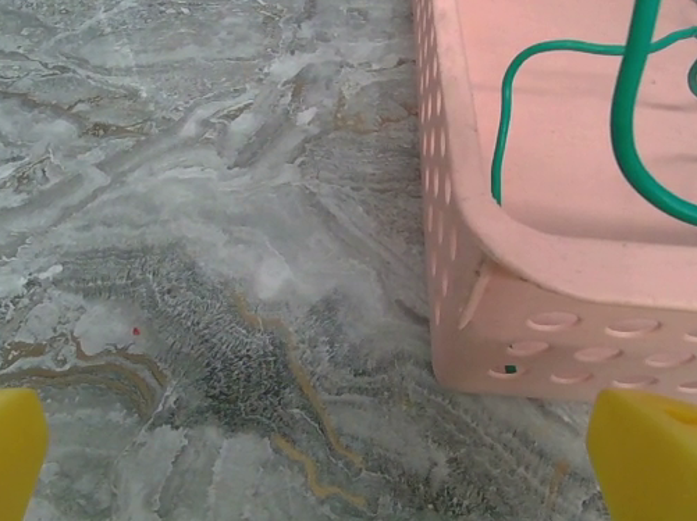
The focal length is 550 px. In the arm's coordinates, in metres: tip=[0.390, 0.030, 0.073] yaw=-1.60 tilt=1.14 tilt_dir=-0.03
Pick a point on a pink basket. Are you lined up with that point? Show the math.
Pink basket: at (569, 291)
Spot straight below the gripper: (317, 497)
Error right in the picture ≈ 0.036 m
Error up in the picture ≈ 0.008 m
Picture right, in the arm's axes = (cos(yaw), sin(yaw)) = (cos(-1.60), sin(-1.60)) = (-0.029, -1.000)
Picture up, in the arm's axes = (-sin(yaw), cos(yaw)) = (1.000, -0.029)
Move = error right × picture right + error up × picture up = 0.036 × (-0.029, -1.000) + 0.008 × (1.000, -0.029) = (0.007, -0.036) m
New position = tip + move = (0.390, 0.030) + (0.007, -0.036) = (0.397, -0.006) m
Length of the move = √(0.007² + (-0.036)²) = 0.037 m
Lined up (within 0.02 m)? 0.037 ≥ 0.02, so no
